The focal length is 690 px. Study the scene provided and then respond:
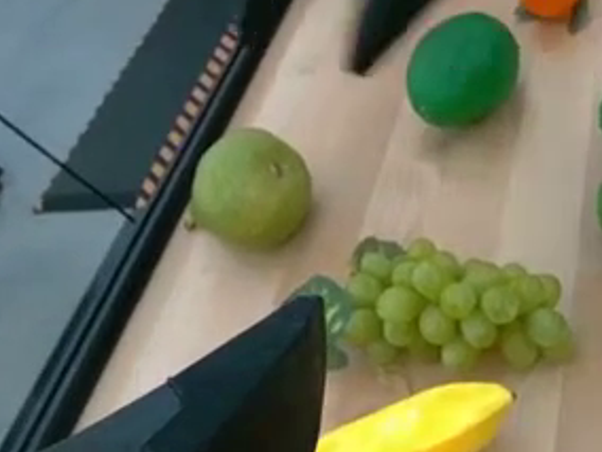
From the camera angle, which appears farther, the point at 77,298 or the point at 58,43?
the point at 58,43

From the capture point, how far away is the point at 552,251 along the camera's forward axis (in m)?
0.371

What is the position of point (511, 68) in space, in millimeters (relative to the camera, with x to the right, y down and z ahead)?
(137, -102, 430)

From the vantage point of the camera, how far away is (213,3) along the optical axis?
8.880 ft

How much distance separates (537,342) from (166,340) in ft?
0.848

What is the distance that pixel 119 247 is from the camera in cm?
53.2

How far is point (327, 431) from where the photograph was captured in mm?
375

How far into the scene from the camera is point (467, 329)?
320 mm

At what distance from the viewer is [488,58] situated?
1.373ft

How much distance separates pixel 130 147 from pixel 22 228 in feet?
1.463

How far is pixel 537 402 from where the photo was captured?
0.326 metres

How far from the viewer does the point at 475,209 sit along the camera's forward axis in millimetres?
417

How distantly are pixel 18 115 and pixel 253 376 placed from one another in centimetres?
308.7

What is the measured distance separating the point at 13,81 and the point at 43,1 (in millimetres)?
660

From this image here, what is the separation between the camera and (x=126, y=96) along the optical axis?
8.353 feet

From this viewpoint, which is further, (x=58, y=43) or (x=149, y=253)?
(x=58, y=43)

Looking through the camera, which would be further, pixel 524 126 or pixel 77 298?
pixel 77 298

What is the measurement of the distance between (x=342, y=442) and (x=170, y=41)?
8.267 ft

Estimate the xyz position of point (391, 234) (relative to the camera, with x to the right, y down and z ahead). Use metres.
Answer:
(0.059, 0.005, 0.438)

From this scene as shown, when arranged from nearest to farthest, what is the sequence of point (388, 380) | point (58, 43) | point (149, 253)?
point (388, 380)
point (149, 253)
point (58, 43)

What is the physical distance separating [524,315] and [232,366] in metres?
0.262

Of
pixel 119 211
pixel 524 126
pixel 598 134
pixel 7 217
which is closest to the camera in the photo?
pixel 598 134

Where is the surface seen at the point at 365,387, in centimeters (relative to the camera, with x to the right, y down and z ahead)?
(3.7, 8.9, 37.8)
